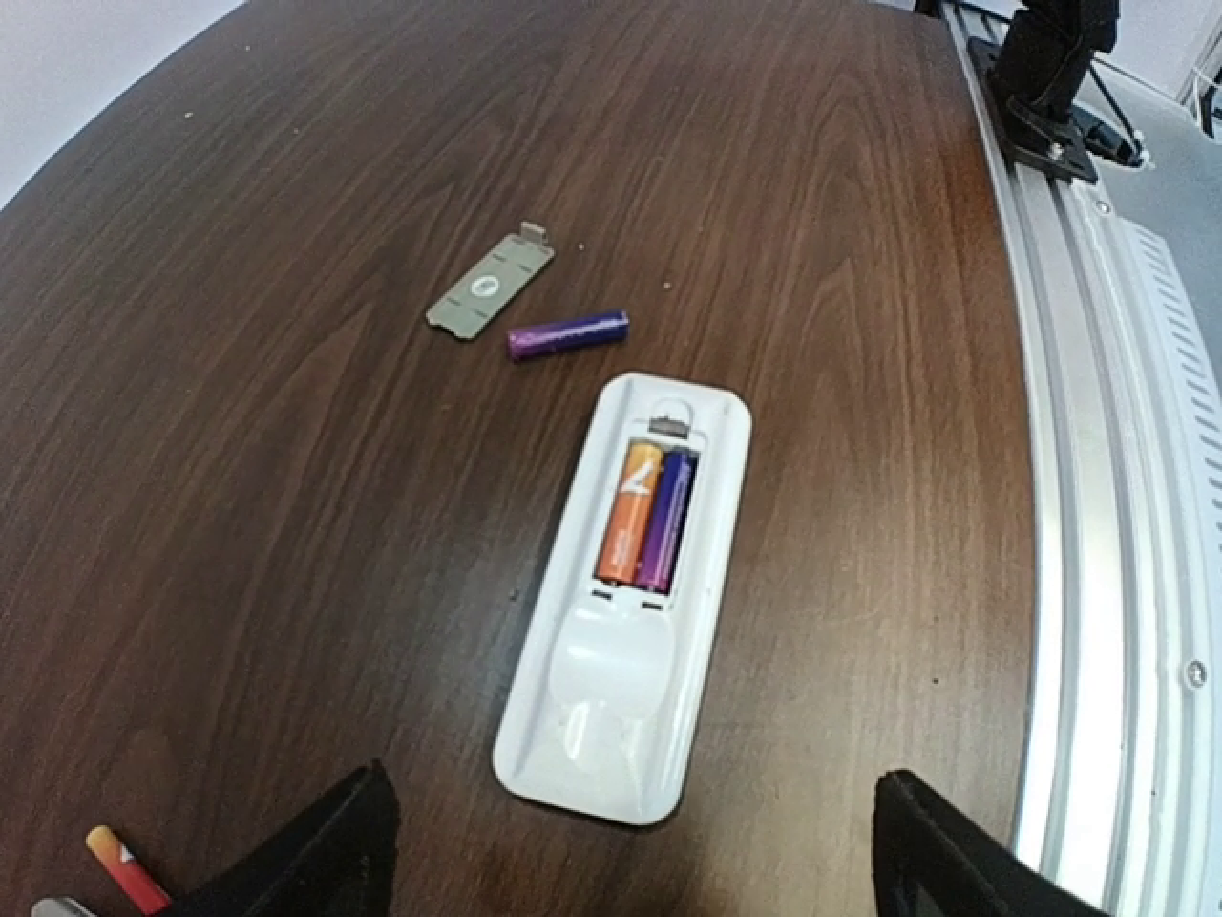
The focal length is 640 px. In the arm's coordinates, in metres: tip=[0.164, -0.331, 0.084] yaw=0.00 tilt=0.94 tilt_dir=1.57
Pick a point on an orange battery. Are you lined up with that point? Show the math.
Orange battery: at (638, 478)
Going straight down, the gripper lands at: (634, 810)
Offset right in the image ≈ 0.002 m
Offset up in the image ≈ 0.090 m
Image right, in the arm's axes = (cos(yaw), sin(yaw)) = (cos(0.00), sin(0.00)) = (1.000, 0.000)
Image up, in the arm's axes = (-sin(yaw), cos(yaw)) = (0.000, 1.000)
Move = offset right × image right + offset up × image up = 0.002 × (1.000, 0.000) + 0.090 × (0.000, 1.000) = (0.002, 0.090) m
New position = tip + move = (0.164, -0.331) + (0.002, 0.090) = (0.166, -0.241) m
Distance to move = √(0.002² + 0.090²) = 0.090 m
Lined up (within 0.02 m)? 0.090 ≥ 0.02, so no
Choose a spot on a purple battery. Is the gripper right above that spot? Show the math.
Purple battery: at (600, 329)
Going straight down, the gripper lands at: (634, 810)
Offset right in the image ≈ -0.012 m
Offset up in the image ≈ 0.159 m
Image right, in the arm's axes = (cos(yaw), sin(yaw)) = (cos(0.00), sin(0.00)) = (1.000, 0.000)
Image up, in the arm's axes = (-sin(yaw), cos(yaw)) = (0.000, 1.000)
Move = offset right × image right + offset up × image up = -0.012 × (1.000, 0.000) + 0.159 × (0.000, 1.000) = (-0.012, 0.159) m
New position = tip + move = (0.164, -0.331) + (-0.012, 0.159) = (0.152, -0.172) m
Distance to move = √((-0.012)² + 0.159²) = 0.159 m
Lined up (within 0.02 m)? 0.159 ≥ 0.02, so no
